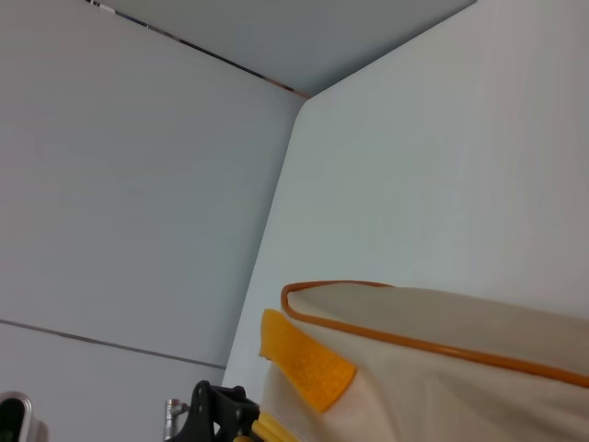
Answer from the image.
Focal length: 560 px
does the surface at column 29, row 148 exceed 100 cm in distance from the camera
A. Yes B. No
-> B.
